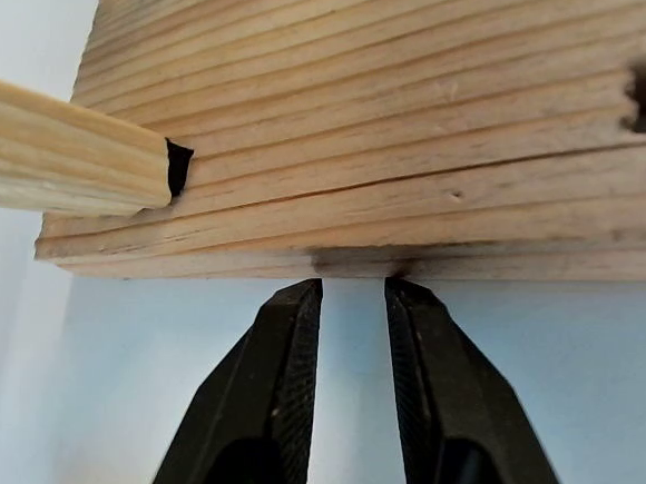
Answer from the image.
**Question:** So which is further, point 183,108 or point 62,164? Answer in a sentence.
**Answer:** Point 183,108 is deeper.

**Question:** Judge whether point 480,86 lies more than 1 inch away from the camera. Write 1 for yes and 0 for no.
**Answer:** 1

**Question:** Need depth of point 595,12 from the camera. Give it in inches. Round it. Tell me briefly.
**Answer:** Approximately 3 inches.

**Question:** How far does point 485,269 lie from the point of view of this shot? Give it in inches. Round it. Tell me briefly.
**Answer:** 3 inches from the camera.

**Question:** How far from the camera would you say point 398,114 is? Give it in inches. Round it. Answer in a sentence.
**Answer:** That's 3 inches.

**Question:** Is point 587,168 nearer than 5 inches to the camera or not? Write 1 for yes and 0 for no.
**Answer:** 1

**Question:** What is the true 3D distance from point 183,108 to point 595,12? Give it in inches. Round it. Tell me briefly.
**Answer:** Estimated: 5 inches.

